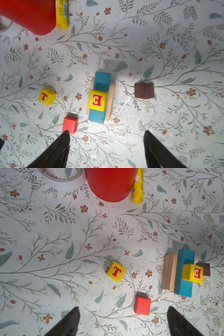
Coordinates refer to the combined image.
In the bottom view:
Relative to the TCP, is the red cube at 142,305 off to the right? yes
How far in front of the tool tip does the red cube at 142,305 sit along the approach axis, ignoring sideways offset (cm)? 7.7cm
